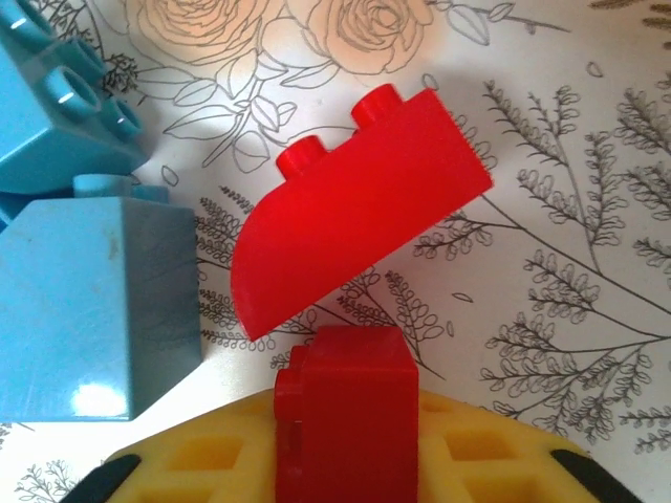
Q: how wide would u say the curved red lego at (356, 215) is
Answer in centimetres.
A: 2.4 cm
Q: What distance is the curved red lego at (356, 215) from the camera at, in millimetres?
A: 66 mm
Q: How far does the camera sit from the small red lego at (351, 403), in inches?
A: 2.6 in
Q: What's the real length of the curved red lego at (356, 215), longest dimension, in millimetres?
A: 43 mm
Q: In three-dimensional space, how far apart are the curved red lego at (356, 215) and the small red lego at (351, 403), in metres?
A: 0.030 m
